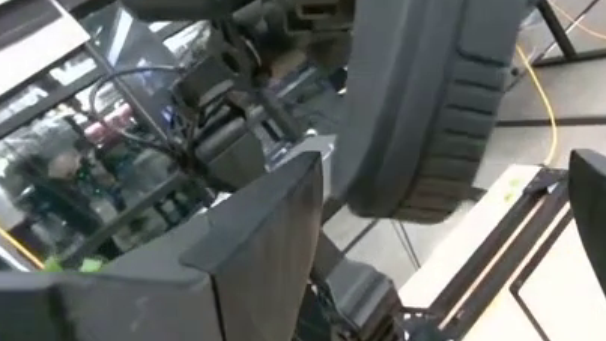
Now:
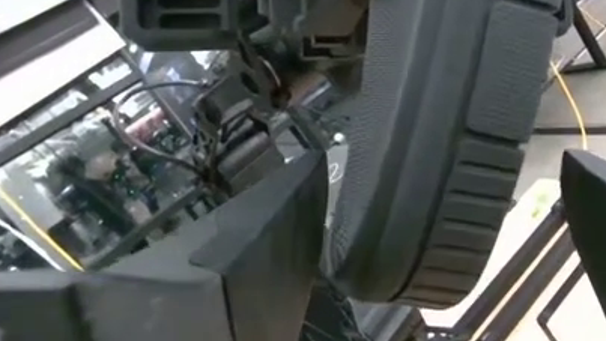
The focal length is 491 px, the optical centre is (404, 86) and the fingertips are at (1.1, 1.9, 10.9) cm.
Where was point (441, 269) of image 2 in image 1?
[431, 194]
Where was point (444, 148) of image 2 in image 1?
[441, 73]
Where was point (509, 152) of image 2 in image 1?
[495, 72]
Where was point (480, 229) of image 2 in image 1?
[465, 162]
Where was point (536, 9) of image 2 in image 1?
out of view
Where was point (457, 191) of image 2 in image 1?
[452, 106]
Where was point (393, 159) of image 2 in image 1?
[396, 82]
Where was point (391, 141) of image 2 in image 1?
[394, 71]
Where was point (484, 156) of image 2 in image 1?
[475, 75]
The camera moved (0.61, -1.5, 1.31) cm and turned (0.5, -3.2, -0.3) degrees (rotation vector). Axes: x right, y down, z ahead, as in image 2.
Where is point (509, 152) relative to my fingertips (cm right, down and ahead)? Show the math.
In image 1: (495, 72)
Lens distortion: small
Corrected for the turn = (495, 72) rotated by (-0.5, 3.2, 0.3) degrees = (524, 77)
Parallax in y = 77 - 152 = -75 px
Pixels from centre = 77 - 86 = -9 px
Depth = (focal length * move down - pixels from centre * move ahead) / parallax = (491 * (-1.5) - (-9) * 1.31) / (-75) = (-736.5 - (-11.79)) / (-75) = -724.71 / (-75) = 9.7 cm
Right of the camera = (x - centre x) * depth / focal length = (509 - 404) * 9.7 / 491 = 2.1 cm
Down from the camera = (y - centre y) * depth / focal length = (152 - 86) * 9.7 / 491 = 1.3 cm
From the fingertips = (right, down, depth) - fingertips = (2.1, 1.3, 9.7) - (1.1, 1.9, 10.9) = (1.0, -0.6, -1.2) cm
Would the fingertips close on that exact spot? yes
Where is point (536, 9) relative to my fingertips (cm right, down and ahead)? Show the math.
In image 1: out of view, so can't triangulate
Depth by eye ~ 8.9 cm
Right of the camera = (x - centre x) * depth / focal length = (536 - 404) * 8.9 / 491 = 2.4 cm
Down from the camera = (y - centre y) * depth / focal length = (9 - 86) * 8.9 / 491 = -1.4 cm
From the fingertips = (right, down, depth) - fingertips = (2.4, -1.4, 8.9) - (1.1, 1.9, 10.9) = (1.3, -3.3, -2.0) cm
Would the fingertips close on that exact spot? no
